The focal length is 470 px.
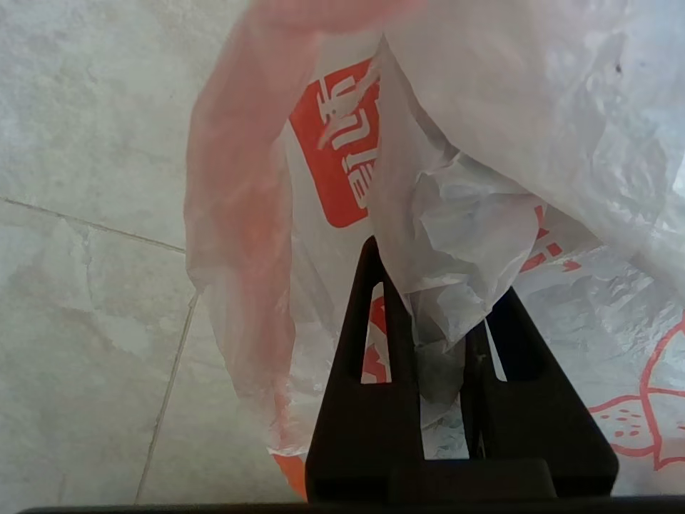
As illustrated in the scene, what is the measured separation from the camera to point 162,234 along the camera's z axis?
374 millimetres

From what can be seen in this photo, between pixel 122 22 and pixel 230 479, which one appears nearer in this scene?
pixel 122 22

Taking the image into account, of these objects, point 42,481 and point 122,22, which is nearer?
point 122,22

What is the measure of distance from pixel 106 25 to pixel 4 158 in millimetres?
119

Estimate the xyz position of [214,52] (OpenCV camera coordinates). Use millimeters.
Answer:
(-88, -142, 330)

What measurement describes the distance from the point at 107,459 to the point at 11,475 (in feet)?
0.27

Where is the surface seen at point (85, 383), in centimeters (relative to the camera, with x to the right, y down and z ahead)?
(-22.0, 10.9, 41.5)

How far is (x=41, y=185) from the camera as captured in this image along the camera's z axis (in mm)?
353

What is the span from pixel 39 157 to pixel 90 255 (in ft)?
0.26

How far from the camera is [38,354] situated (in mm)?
400

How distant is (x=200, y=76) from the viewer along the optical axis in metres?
0.34

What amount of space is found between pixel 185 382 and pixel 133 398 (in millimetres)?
48

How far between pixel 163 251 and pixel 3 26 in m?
0.17

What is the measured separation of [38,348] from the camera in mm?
398

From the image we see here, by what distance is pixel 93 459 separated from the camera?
44.3 cm

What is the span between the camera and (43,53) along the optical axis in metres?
0.32

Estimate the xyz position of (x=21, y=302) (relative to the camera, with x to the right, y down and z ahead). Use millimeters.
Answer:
(-251, 36, 383)

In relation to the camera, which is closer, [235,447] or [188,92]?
[188,92]

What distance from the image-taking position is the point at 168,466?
17.93 inches

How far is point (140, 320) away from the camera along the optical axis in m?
0.40

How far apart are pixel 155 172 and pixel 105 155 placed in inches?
1.34
